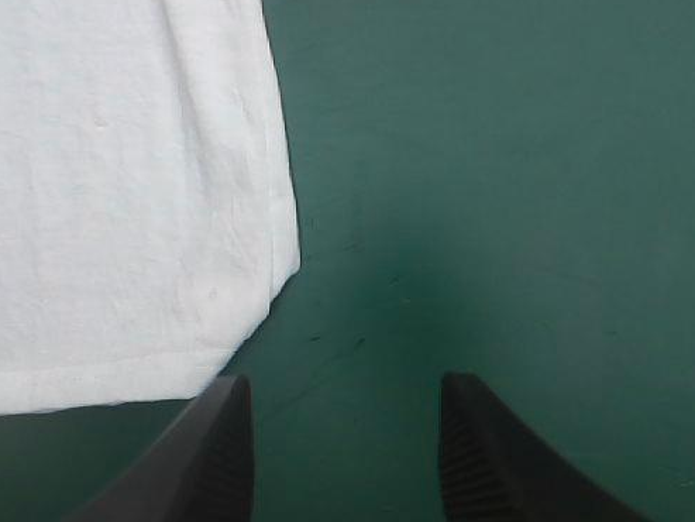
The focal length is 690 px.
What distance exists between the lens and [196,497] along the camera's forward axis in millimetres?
85

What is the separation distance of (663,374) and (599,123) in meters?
0.102

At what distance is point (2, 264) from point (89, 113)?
0.249 feet

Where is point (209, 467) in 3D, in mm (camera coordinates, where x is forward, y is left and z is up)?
(91, 18, -27)

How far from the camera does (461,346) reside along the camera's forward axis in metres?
0.287

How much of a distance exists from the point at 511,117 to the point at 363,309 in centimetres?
9.9

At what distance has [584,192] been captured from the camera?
11.13 inches

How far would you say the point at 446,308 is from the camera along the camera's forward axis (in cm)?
28.8

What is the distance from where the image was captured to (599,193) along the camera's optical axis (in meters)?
0.282

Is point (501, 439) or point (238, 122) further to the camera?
point (238, 122)

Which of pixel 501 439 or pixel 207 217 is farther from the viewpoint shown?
pixel 207 217

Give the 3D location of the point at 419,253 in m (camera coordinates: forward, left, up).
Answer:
(0.289, -0.030, 0.003)

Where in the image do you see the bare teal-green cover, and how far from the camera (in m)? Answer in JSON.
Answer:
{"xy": [529, 148], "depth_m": 0.285}

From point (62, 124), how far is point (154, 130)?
41mm

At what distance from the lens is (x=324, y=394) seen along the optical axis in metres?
0.292

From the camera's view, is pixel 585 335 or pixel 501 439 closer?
pixel 501 439

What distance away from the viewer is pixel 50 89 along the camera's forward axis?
295mm

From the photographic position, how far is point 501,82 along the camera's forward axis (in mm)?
285
